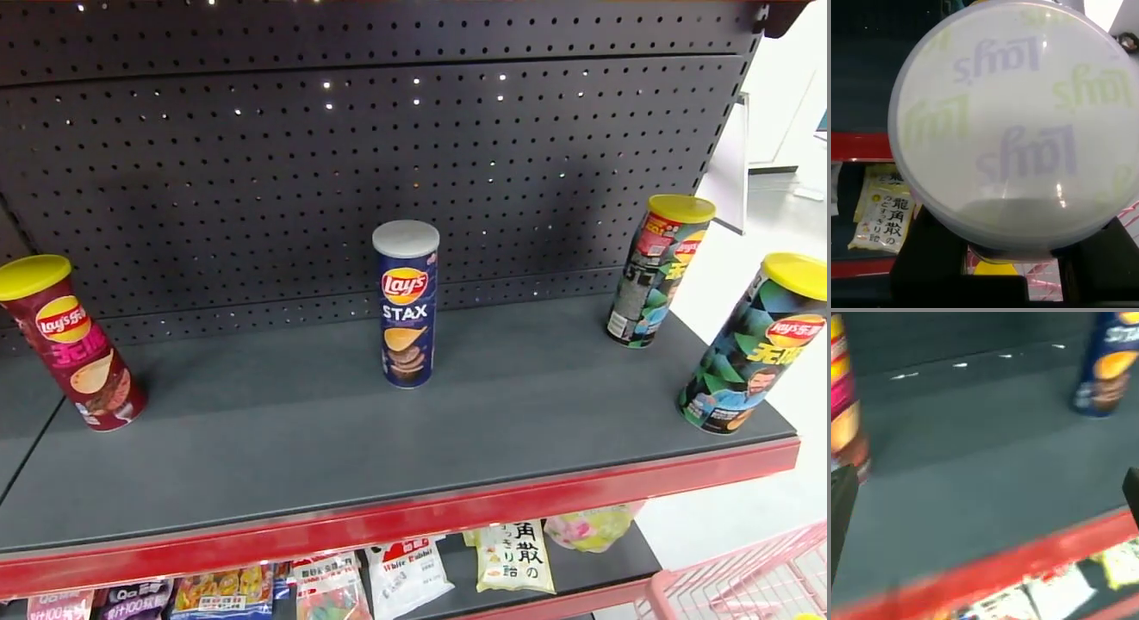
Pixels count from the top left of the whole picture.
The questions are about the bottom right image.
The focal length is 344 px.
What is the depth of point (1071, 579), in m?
0.733
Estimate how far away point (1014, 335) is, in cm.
51.3
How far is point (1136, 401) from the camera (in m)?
0.510
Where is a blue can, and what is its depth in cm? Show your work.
Location: (1115, 351)
Edge pixels: (1087, 343), (1134, 361)
Span in pixels = sqrt((1134 - 1087)**2 + (361 - 343)**2) = 50 px
Real span ~ 6.1 cm
Depth = focal length * real span / span in pixels = 344 * 6.1 / 50 = 42.0 cm
